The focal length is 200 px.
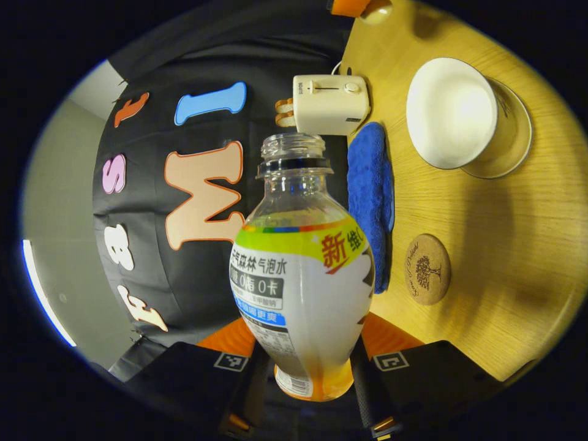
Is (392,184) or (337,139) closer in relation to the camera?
(392,184)

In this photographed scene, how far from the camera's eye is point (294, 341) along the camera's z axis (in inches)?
2.76

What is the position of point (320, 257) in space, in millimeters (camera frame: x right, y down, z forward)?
(10, 16, 71)

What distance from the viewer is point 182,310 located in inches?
27.86

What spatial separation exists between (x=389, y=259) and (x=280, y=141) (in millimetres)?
320

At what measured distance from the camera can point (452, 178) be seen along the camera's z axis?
0.150 meters

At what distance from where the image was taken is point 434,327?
0.159 meters

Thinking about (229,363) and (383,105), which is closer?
(229,363)

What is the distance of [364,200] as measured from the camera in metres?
0.358

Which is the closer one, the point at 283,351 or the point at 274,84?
the point at 283,351

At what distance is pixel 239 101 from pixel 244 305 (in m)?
0.780

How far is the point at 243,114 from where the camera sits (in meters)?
0.609

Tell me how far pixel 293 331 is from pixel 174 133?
33.53 inches

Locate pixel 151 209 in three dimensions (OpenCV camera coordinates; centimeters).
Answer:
(-58.5, -5.4, 64.8)

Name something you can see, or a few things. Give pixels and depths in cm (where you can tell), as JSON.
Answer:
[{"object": "cup", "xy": [450, 113]}, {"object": "bottle", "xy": [302, 269], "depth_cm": 6.9}]

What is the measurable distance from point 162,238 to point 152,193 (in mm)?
208

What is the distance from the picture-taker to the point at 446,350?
50mm

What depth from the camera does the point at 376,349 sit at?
71 millimetres
